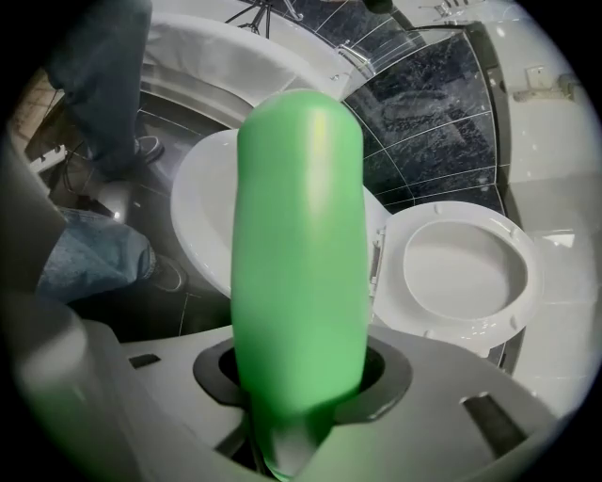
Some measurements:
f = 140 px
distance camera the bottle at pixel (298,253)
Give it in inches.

2 in

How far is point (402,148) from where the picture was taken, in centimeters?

40 cm

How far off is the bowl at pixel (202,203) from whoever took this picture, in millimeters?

195 mm

